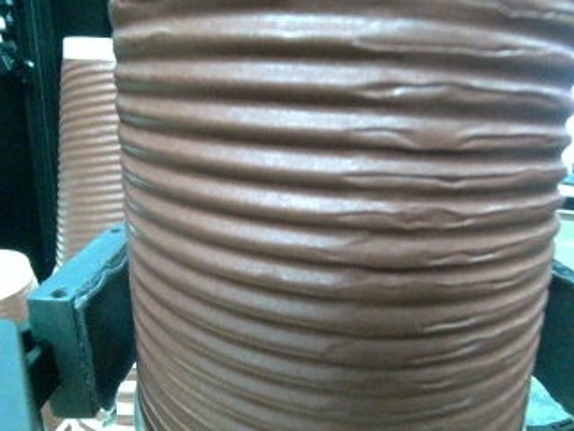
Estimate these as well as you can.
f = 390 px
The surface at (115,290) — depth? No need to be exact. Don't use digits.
seven centimetres
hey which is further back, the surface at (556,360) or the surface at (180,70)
the surface at (556,360)
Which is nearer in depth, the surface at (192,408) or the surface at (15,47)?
the surface at (192,408)
